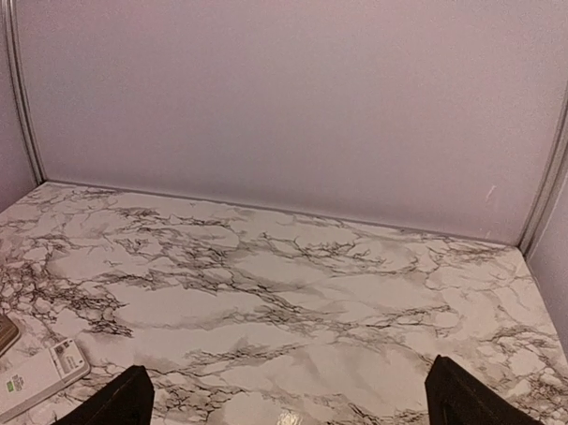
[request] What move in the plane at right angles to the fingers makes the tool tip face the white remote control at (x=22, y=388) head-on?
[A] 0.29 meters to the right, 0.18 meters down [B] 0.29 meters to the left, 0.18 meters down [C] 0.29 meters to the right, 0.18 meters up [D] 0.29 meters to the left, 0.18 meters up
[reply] [B] 0.29 meters to the left, 0.18 meters down
